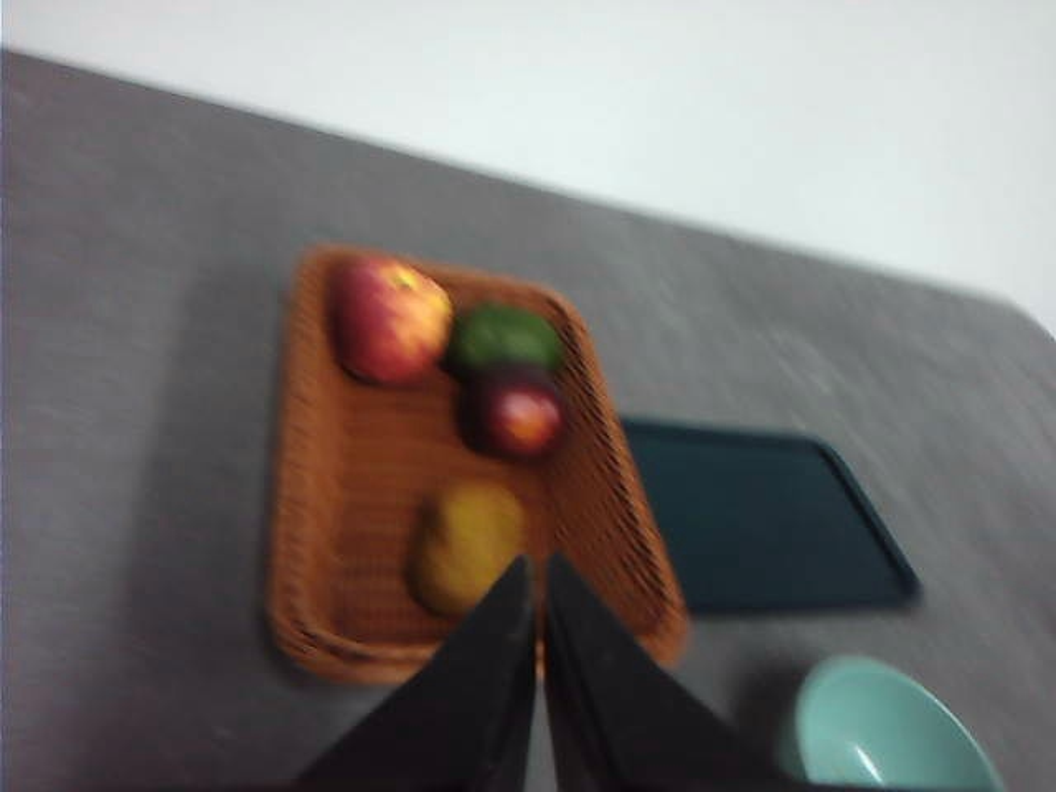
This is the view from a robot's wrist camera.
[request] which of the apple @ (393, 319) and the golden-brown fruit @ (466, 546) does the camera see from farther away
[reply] apple
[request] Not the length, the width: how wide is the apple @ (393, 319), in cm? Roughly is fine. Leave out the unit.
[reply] 7
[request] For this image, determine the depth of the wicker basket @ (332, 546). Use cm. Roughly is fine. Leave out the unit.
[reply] 38
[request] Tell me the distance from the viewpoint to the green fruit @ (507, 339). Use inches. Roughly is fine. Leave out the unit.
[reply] 19
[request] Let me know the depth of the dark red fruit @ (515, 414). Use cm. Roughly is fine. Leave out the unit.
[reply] 44
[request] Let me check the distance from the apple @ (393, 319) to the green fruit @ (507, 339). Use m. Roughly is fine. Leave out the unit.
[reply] 0.08
